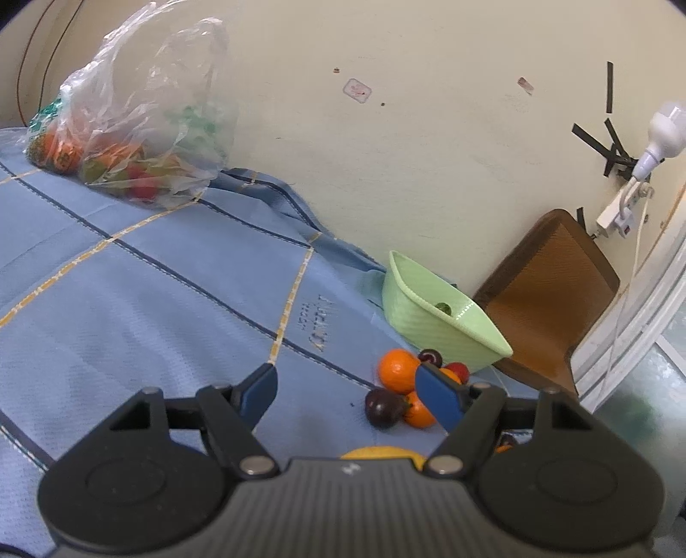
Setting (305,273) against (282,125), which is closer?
(305,273)

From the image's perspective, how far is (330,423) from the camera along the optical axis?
194 millimetres

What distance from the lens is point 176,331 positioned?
0.18 metres

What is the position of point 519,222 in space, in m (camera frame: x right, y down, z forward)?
(0.285, -0.124, 0.480)

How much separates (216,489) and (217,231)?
0.988 feet

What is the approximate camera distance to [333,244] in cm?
44.7

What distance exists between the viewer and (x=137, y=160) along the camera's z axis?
0.25m

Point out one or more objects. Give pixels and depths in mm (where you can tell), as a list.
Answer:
- clear plastic bag (129, 129)
- brown chair (545, 292): 531 mm
- citrus (382, 453)

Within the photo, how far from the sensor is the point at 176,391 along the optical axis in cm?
14.7

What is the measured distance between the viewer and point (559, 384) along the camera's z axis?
53.9 centimetres

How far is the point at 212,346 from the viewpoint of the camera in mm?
187

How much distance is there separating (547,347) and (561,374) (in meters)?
0.07

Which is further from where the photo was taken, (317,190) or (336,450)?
(317,190)

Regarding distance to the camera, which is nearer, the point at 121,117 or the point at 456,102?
the point at 121,117

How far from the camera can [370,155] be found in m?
0.42

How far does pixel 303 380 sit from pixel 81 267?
17.8 cm

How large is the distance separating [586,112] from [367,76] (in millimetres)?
394

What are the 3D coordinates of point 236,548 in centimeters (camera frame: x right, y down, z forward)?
(-1.8, 4.0, 3.6)
